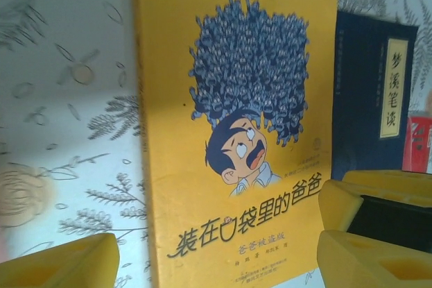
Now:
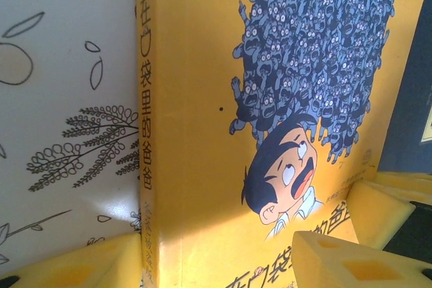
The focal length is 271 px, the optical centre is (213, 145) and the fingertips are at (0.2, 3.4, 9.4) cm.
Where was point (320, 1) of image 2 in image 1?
[245, 40]
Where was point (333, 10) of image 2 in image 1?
[257, 44]
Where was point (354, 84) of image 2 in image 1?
[287, 89]
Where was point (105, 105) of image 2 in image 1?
[126, 95]
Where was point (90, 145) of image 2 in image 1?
[119, 116]
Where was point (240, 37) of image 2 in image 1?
[191, 65]
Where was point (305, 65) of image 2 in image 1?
[241, 78]
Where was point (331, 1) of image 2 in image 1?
[253, 39]
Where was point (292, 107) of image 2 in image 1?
[236, 104]
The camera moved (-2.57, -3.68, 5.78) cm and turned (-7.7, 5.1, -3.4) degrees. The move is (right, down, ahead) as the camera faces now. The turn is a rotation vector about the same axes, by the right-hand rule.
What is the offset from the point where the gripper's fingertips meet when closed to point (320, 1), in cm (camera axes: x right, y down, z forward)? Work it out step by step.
In image 1: (245, 40)
Lens distortion: small
Corrected for the turn = (245, 40) rotated by (7.7, -5.1, 3.4) degrees = (230, -2)
Parallax in x = 230 - 320 = -90 px
Pixels from centre = 230 - 213 = 17 px
Depth = (focal length * move right - pixels from centre * move ahead) / parallax = (271 * (-2.57) - 17 * 5.78) / (-90) = (-696.47 - 98.26) / (-90) = -794.73 / (-90) = 8.8 cm
Right of the camera = (x - centre x) * depth / focal length = (320 - 213) * 8.8 / 271 = 3.5 cm
Down from the camera = (y - centre y) * depth / focal length = (1 - 145) * 8.8 / 271 = -4.7 cm
Offset = (right, down, depth) - fingertips = (3.5, -4.7, 8.8) - (0.2, 3.4, 9.4) = (3.3, -8.1, -0.6) cm
If I closed now, would that point be between the fingertips? no
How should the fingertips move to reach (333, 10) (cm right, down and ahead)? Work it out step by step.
In image 1: (257, 44)
Lens distortion: small
Corrected for the turn = (257, 44) rotated by (7.7, -5.1, 3.4) degrees = (242, 4)
Parallax in x = 242 - 333 = -91 px
Pixels from centre = 242 - 213 = 29 px
Depth = (focal length * move right - pixels from centre * move ahead) / parallax = (271 * (-2.57) - 29 * 5.78) / (-91) = (-696.47 - 167.62) / (-91) = -864.09 / (-91) = 9.5 cm
Right of the camera = (x - centre x) * depth / focal length = (333 - 213) * 9.5 / 271 = 4.2 cm
Down from the camera = (y - centre y) * depth / focal length = (10 - 145) * 9.5 / 271 = -4.7 cm
Offset = (right, down, depth) - fingertips = (4.2, -4.7, 9.5) - (0.2, 3.4, 9.4) = (4.0, -8.1, 0.1) cm
If I closed now, would that point be between the fingertips? no
